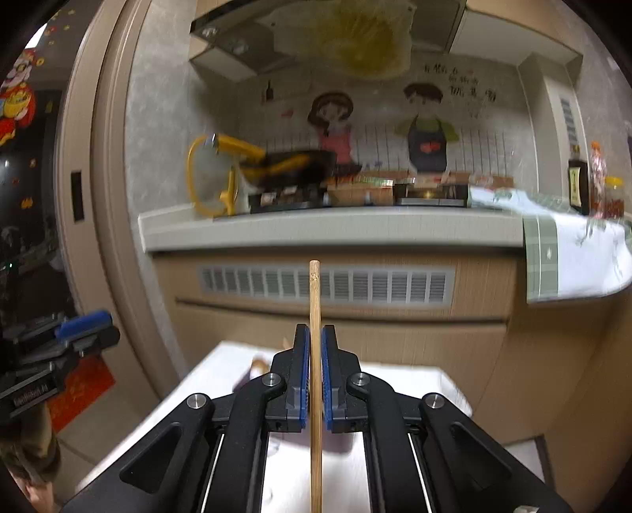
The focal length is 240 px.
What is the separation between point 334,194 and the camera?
3.169ft

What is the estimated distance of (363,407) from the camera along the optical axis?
0.07 metres

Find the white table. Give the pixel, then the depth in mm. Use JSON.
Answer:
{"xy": [407, 380], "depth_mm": 440}

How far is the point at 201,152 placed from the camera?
2.364ft

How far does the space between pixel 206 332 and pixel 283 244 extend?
0.38m

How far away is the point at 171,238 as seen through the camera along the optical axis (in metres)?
0.55

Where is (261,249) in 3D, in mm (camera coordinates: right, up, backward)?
(-113, 39, -507)

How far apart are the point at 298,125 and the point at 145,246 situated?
0.78m

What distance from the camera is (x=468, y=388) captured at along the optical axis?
454 millimetres

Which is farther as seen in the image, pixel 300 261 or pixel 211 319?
pixel 211 319

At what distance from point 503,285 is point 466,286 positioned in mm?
86

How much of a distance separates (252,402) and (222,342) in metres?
0.64

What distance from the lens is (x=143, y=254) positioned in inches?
23.38

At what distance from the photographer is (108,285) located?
0.54 m

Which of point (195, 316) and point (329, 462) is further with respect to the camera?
point (195, 316)

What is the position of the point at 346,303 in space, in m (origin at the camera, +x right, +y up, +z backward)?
(0.063, -0.071, -0.485)

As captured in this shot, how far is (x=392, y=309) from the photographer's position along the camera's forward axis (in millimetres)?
459

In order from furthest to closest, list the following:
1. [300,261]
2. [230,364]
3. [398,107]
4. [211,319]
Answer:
[398,107]
[211,319]
[230,364]
[300,261]
